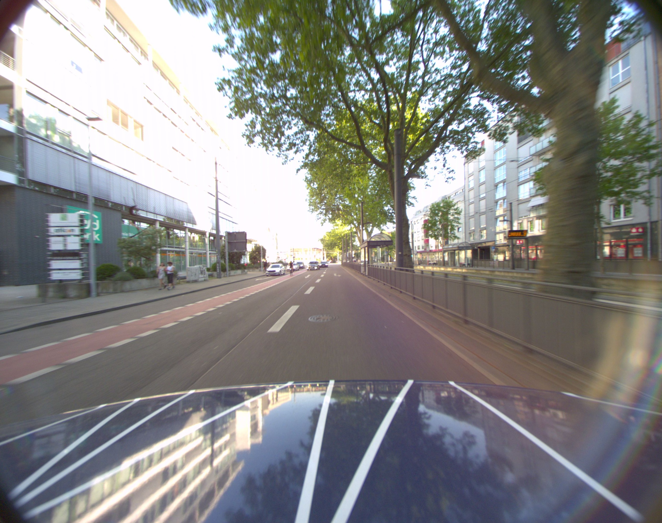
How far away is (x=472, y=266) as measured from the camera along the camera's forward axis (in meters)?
28.6

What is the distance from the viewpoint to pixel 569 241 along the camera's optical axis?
13.0 feet

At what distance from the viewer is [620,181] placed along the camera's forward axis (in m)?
13.1

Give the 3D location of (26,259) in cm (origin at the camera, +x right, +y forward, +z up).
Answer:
(-1935, 1472, 28)

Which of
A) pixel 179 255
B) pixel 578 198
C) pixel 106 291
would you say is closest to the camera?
pixel 578 198

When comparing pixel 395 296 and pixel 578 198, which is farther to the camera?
pixel 395 296

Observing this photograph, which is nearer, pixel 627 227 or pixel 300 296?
pixel 300 296

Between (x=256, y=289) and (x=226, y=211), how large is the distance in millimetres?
33603

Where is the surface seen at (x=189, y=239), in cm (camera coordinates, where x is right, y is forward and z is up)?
(-2311, 3776, 390)

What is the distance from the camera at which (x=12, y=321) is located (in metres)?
7.53

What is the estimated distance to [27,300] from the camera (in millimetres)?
10683

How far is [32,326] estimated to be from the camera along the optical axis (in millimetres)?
7160

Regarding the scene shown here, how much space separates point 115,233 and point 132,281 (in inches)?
438

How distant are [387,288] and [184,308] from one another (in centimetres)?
894

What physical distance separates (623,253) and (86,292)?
42145 millimetres

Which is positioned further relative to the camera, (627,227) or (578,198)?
(627,227)

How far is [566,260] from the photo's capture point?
159 inches

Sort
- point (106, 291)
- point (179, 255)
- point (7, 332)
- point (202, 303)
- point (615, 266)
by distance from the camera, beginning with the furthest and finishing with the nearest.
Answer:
point (179, 255)
point (615, 266)
point (106, 291)
point (202, 303)
point (7, 332)

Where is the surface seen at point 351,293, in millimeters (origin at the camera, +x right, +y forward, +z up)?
(945, 11349, -1448)

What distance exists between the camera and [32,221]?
1511cm

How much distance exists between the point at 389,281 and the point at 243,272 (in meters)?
24.6

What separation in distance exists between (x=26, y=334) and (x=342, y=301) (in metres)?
9.69

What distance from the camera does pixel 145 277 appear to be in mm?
14818
